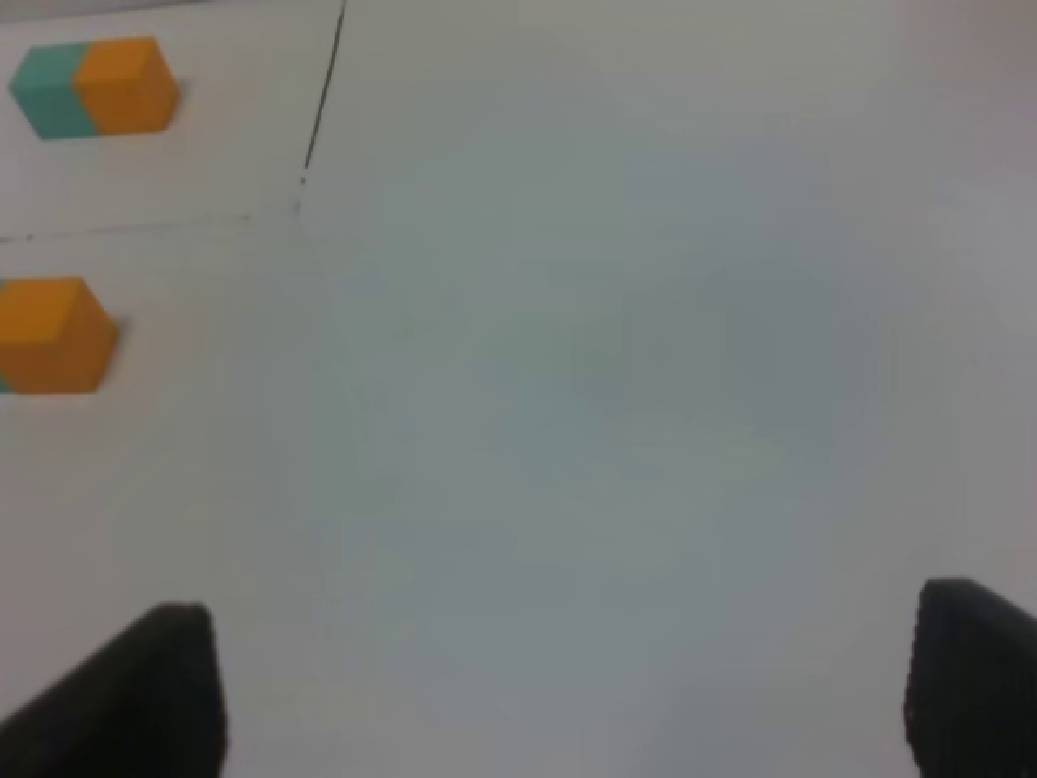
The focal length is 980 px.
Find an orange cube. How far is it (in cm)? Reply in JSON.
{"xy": [123, 85], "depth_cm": 57.1}
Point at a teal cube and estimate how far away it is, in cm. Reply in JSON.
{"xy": [41, 88], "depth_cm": 57.5}
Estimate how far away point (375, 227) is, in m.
0.52
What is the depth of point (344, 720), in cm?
35.7
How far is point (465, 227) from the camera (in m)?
0.52
